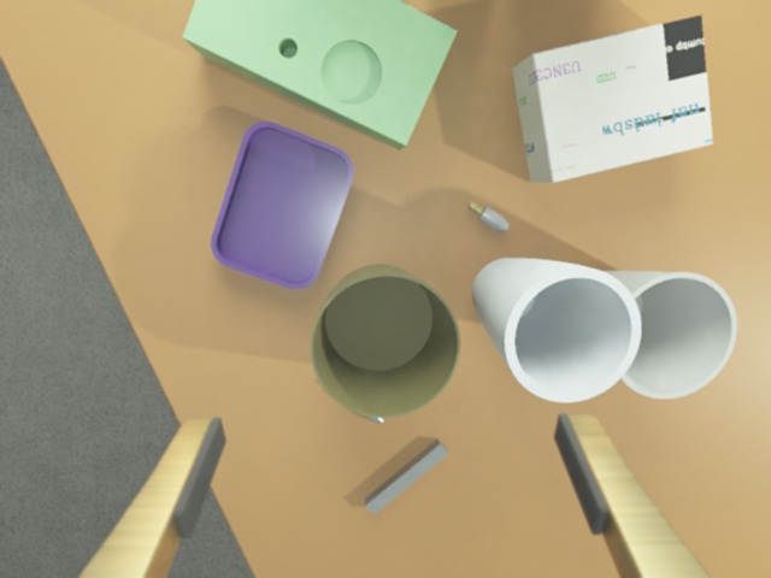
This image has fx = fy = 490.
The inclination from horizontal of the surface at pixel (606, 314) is 86 deg.
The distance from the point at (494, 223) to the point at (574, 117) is 3.2 inches.
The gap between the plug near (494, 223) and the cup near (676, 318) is 2.8 inches.
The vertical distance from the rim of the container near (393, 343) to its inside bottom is 2.5 inches.
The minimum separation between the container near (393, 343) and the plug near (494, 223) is 2.3 inches.
